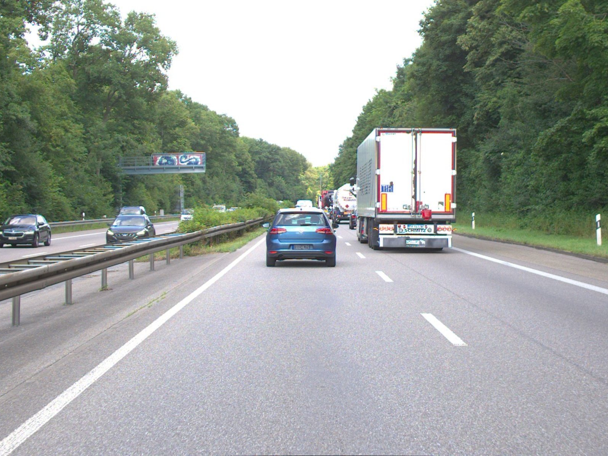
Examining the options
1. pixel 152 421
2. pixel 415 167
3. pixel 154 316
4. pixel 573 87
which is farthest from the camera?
pixel 573 87

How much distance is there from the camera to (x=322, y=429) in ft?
28.9

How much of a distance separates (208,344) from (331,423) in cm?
513

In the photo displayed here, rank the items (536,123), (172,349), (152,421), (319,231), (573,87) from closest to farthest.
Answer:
(152,421)
(172,349)
(319,231)
(573,87)
(536,123)

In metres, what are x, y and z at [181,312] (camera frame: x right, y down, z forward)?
(-1.69, 1.16, 18.02)

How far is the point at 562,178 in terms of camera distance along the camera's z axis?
62.4 m

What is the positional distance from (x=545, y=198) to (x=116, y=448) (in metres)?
59.0

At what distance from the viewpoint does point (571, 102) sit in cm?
5919

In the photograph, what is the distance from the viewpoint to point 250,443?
8.32m

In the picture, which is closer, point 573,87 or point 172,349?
point 172,349

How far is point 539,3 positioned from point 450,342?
3852 cm

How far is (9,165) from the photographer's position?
72.0m

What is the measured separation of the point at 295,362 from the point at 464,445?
4328 mm

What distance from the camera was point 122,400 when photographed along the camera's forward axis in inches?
400

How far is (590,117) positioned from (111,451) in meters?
47.2

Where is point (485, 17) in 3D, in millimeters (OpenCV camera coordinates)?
(11041, -12747, 79284)

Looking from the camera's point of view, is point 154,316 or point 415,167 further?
point 415,167

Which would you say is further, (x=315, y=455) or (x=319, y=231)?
(x=319, y=231)

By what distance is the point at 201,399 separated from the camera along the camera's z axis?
10194 millimetres

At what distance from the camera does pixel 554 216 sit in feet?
193

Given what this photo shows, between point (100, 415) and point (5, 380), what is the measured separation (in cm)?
253

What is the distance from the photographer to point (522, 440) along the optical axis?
8.46 metres

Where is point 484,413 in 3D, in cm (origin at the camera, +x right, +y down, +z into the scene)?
(134, 136, 961)
